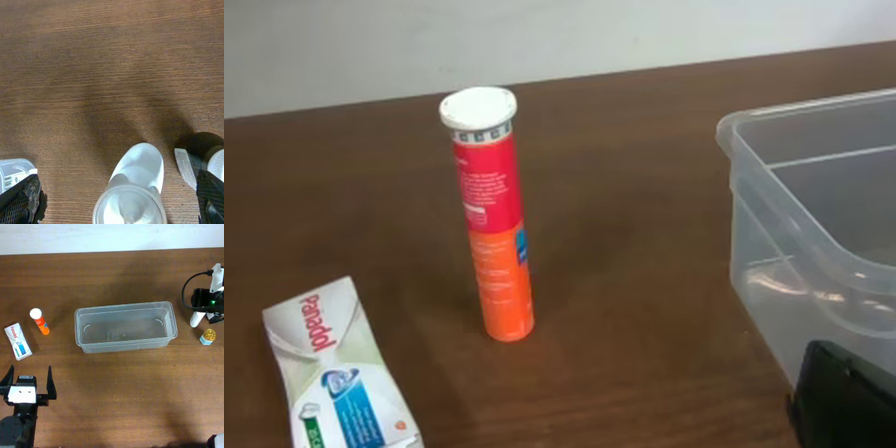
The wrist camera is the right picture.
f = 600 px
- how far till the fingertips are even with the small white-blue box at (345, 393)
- 12.3 cm in the pointing direction.
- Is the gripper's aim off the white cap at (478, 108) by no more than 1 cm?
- No.
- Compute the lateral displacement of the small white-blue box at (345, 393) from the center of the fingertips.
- 7.3 cm to the left or so.
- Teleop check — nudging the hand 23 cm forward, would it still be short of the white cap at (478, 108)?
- No.
